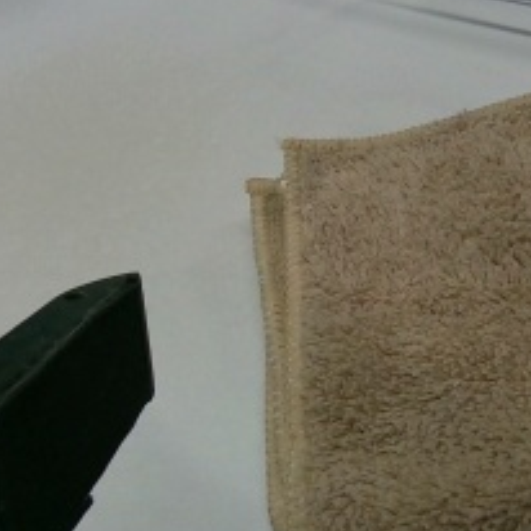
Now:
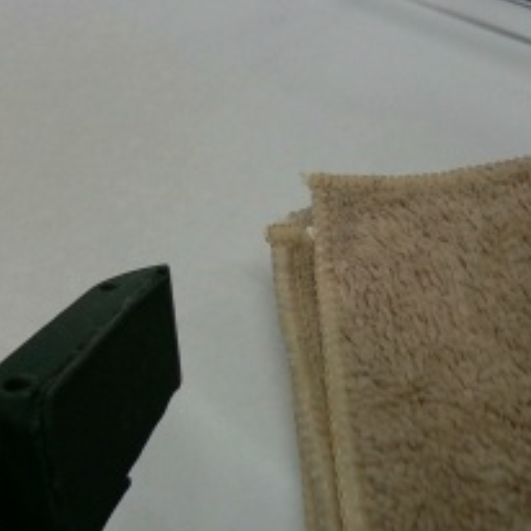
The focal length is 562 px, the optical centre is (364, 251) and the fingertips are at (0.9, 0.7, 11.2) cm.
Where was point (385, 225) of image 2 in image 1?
[346, 176]
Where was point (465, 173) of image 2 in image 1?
[415, 129]
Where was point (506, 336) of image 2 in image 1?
[434, 247]
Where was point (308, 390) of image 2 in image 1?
[272, 303]
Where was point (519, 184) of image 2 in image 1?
[458, 132]
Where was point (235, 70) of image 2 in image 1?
[242, 76]
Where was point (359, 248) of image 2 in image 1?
[323, 194]
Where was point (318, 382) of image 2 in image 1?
[281, 295]
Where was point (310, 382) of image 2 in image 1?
[275, 296]
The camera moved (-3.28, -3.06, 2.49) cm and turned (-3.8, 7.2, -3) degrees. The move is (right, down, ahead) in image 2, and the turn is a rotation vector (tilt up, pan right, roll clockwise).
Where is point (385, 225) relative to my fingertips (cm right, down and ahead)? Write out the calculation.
In image 1: (346, 176)
Lens distortion: small
Corrected for the turn = (346, 176) rotated by (3.8, -7.2, 3) degrees = (279, 134)
Disparity in x = 279 - 385 = -106 px
Pixels from centre = 279 - 364 = -85 px
Depth = (focal length · move right - pixels from centre · move ahead) / disparity = (562 · (-3.28) - (-85) · 2.49) / (-106) = (-1843.36 - (-211.65)) / (-106) = -1631.71 / (-106) = 15.4 cm
Right of the camera = (x - centre x) · depth / focal length = (385 - 364) · 15.4 / 562 = 0.6 cm
Down from the camera = (y - centre y) · depth / focal length = (225 - 251) · 15.4 / 562 = -0.7 cm
Offset = (right, down, depth) - fingertips = (0.6, -0.7, 15.4) - (0.9, 0.7, 11.2) = (-0.3, -1.4, 4.2) cm
Would closing now pinch that exact spot? no
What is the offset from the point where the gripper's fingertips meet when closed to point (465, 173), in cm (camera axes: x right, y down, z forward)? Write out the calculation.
In image 1: (415, 129)
Lens distortion: small
Corrected for the turn = (415, 129) rotated by (3.8, -7.2, 3) degrees = (352, 91)
Disparity in x = 352 - 465 = -113 px
Pixels from centre = 352 - 364 = -12 px
Depth = (focal length · move right - pixels from centre · move ahead) / disparity = (562 · (-3.28) - (-12) · 2.49) / (-113) = (-1843.36 - (-29.88)) / (-113) = -1813.48 / (-113) = 16.0 cm
Right of the camera = (x - centre x) · depth / focal length = (465 - 364) · 16.0 / 562 = 2.9 cm
Down from the camera = (y - centre y) · depth / focal length = (173 - 251) · 16.0 / 562 = -2.2 cm
Offset = (right, down, depth) - fingertips = (2.9, -2.2, 16.0) - (0.9, 0.7, 11.2) = (2.0, -2.9, 4.8) cm
Would closing now pinch that exact spot? no
